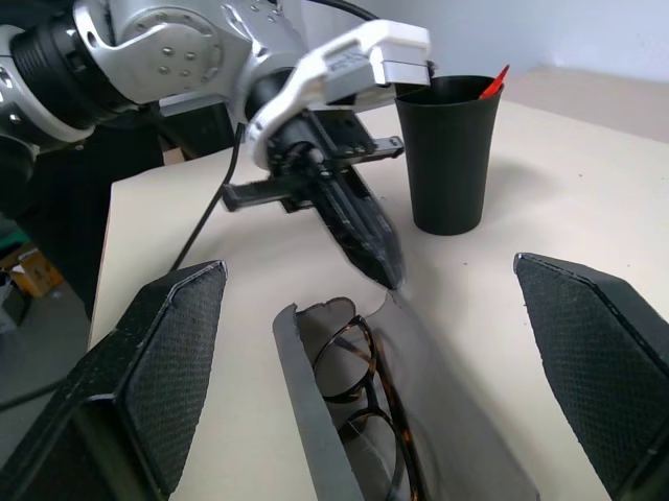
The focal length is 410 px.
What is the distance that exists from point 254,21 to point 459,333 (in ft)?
0.725

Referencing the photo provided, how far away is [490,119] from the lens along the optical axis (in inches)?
11.96

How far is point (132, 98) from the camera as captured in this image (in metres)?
0.232

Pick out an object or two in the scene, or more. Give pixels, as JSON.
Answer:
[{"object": "wire-framed glasses", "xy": [366, 391]}]

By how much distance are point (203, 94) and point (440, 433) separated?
231 millimetres

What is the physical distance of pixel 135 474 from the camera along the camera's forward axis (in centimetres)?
6.1

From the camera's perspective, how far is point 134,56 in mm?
213

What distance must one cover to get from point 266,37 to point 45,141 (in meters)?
0.146

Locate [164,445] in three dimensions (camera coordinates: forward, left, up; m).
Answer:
(0.066, 0.027, -0.032)

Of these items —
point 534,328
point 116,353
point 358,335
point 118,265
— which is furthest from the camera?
point 118,265

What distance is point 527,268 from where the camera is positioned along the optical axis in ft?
0.320

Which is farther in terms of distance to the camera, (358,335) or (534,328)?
(358,335)

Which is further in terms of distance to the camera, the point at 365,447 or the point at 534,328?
the point at 365,447

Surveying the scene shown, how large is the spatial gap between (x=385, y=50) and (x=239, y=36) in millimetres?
91

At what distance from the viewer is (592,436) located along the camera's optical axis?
7.3 centimetres

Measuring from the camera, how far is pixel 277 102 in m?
0.212

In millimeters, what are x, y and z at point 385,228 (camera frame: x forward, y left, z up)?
(219, -29, 12)

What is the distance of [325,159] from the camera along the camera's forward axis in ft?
0.691
